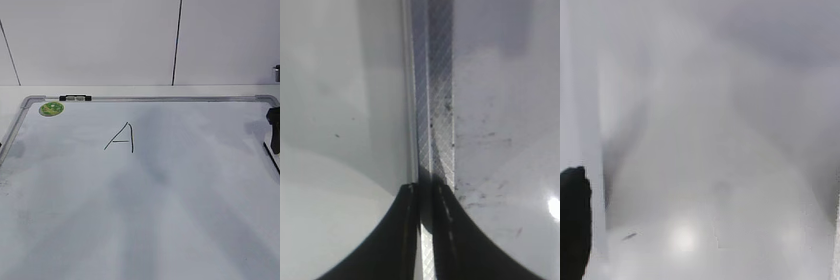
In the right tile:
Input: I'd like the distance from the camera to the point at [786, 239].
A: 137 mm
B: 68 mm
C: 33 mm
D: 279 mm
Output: A
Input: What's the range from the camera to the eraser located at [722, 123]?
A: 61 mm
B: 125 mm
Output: B
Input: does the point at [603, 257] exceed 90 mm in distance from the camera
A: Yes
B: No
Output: A
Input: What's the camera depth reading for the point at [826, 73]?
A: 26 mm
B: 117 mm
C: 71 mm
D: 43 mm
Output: B
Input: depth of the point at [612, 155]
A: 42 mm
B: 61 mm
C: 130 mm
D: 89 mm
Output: C
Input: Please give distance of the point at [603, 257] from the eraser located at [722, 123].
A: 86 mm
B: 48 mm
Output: A
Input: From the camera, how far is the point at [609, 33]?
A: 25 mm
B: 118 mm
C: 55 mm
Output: B
